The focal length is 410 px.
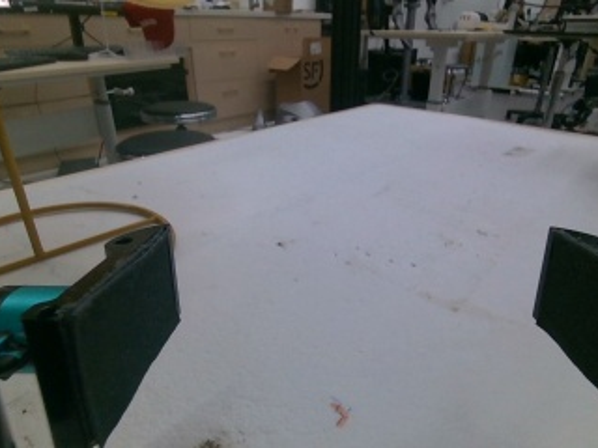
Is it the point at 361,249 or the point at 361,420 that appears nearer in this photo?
the point at 361,420

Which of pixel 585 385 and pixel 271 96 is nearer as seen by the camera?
pixel 585 385

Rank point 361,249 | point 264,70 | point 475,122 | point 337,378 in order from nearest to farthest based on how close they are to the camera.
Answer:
point 337,378, point 361,249, point 475,122, point 264,70

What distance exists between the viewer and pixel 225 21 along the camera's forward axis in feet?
8.792

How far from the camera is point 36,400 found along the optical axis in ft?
0.541

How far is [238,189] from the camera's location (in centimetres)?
36.9

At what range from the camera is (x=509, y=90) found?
15.235 ft

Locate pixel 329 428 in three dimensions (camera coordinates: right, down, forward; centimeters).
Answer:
(1.2, 7.7, 15.1)

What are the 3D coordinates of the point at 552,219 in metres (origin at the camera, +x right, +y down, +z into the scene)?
(0.199, -0.004, 0.309)

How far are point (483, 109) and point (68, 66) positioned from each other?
2.211m

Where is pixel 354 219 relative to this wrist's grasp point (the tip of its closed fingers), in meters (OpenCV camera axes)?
(0.028, -0.011, 0.199)

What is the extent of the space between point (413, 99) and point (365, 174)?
365.4 cm

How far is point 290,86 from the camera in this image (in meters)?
2.953

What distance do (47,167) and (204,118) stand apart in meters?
1.060

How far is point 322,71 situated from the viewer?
117.24 inches

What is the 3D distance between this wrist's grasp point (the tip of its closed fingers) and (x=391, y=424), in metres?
0.082

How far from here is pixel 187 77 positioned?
263.9 centimetres

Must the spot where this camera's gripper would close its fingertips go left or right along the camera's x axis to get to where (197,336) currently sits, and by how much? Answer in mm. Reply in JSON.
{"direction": "left", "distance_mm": 63}

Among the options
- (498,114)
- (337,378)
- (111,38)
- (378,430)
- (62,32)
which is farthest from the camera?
(498,114)

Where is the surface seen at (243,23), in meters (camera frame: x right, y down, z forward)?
(-0.372, -1.368, 2.769)

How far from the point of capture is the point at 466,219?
310mm

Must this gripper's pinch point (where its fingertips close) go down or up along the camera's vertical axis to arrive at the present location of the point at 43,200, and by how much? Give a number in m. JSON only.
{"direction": "up", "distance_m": 0.027}

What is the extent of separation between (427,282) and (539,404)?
8.8cm

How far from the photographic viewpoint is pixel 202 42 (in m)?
2.634

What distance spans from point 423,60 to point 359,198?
13.010 feet

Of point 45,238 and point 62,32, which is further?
point 62,32

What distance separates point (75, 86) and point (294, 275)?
82.37 inches
